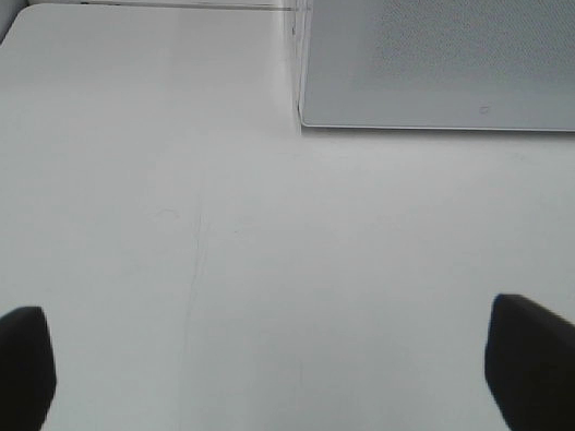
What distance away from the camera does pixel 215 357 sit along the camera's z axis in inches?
15.20

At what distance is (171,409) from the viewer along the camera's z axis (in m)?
0.36

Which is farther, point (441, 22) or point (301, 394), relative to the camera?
point (441, 22)

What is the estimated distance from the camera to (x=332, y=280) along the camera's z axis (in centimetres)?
43.2

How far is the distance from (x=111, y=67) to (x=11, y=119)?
125mm

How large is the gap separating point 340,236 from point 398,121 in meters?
0.15

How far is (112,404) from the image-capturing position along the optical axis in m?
0.36

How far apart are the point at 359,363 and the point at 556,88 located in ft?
1.06

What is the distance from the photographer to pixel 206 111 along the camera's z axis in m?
0.56

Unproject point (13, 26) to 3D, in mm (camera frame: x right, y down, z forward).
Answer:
(-335, -231, 655)

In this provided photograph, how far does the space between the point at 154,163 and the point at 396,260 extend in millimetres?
242

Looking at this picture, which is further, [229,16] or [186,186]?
[229,16]

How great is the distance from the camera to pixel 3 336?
0.10 m

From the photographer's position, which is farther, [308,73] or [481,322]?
[308,73]

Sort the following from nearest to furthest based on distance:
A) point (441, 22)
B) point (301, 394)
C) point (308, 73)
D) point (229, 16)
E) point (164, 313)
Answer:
point (301, 394), point (164, 313), point (441, 22), point (308, 73), point (229, 16)

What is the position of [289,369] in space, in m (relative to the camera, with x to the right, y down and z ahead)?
(0.001, 0.108, 0.382)

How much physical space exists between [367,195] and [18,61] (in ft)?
1.40

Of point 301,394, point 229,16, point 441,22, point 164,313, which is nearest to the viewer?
point 301,394

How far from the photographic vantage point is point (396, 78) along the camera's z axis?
1.613 feet

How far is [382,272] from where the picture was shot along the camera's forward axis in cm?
43.9

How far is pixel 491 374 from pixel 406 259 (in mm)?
330

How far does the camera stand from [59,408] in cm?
35.8

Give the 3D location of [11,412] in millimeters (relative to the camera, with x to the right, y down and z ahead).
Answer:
(-52, 37, 102)
